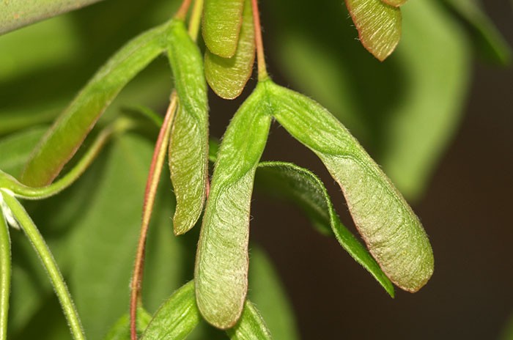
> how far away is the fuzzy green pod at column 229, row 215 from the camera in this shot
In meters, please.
0.15 meters
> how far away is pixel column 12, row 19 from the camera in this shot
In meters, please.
0.17 meters
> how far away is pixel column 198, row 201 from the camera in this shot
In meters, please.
0.16 meters
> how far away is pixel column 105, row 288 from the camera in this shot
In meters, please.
0.22 meters
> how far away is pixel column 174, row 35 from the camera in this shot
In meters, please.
0.17 meters
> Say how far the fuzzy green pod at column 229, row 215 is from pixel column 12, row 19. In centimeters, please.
4 centimeters
